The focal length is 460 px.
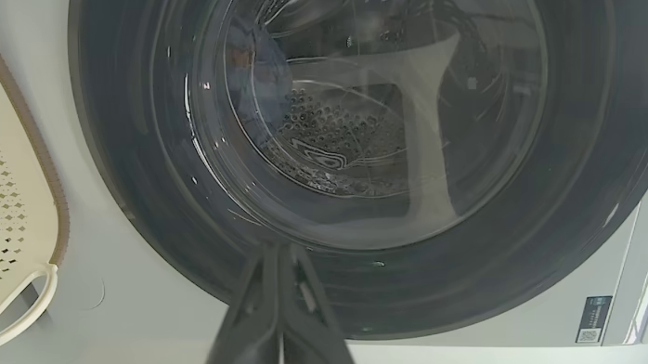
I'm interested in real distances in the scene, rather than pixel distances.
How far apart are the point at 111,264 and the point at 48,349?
0.205 meters

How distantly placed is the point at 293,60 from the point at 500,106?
0.549 ft

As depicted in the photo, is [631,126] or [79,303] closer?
[631,126]

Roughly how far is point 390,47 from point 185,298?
340mm

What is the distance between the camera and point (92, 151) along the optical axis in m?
0.365

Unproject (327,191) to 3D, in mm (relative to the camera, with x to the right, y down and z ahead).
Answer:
(3, 10, 426)

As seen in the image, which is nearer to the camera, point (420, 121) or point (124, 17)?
point (124, 17)

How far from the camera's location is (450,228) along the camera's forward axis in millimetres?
405

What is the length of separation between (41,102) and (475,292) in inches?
16.36

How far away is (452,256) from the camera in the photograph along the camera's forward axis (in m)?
0.408

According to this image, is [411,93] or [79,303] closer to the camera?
[411,93]

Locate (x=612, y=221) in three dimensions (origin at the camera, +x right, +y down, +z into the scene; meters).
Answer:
(0.215, 0.030, 0.360)

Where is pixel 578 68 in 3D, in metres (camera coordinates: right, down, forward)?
(0.181, -0.081, 0.339)

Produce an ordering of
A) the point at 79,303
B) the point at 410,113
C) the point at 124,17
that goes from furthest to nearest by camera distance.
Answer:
the point at 79,303
the point at 410,113
the point at 124,17

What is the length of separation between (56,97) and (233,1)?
18.6 cm

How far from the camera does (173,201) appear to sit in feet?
1.268

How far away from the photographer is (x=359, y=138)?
0.403 m

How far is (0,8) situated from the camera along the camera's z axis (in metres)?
0.337

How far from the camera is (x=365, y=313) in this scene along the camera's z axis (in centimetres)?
41.2

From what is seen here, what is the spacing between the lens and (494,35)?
1.152 feet

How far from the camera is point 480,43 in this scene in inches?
14.01

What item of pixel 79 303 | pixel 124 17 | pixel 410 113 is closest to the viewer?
pixel 124 17

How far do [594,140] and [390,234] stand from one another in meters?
0.171
